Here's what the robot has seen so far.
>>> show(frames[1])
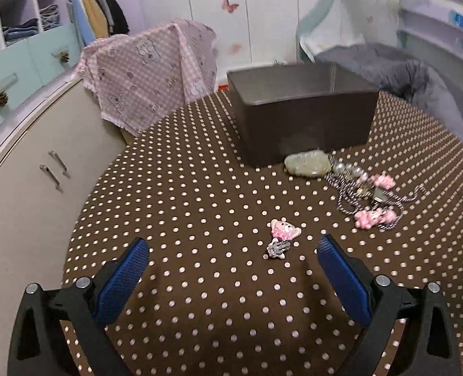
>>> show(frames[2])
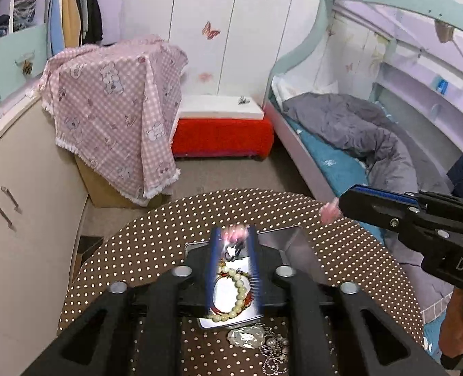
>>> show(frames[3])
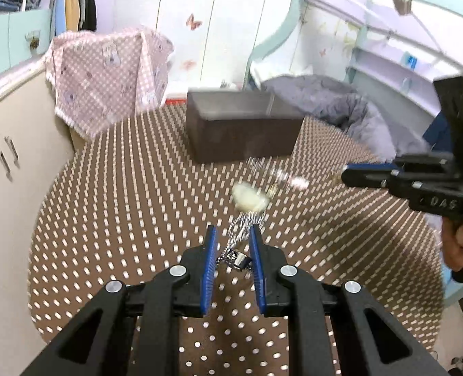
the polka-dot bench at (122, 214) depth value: 18.2 centimeters.
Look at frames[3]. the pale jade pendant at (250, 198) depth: 22.2 centimeters.
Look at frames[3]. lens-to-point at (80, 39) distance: 58.4 centimeters.
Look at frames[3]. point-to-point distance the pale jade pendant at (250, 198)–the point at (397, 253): 19.7 centimeters.
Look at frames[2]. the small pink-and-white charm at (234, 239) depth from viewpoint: 12.7 centimeters.
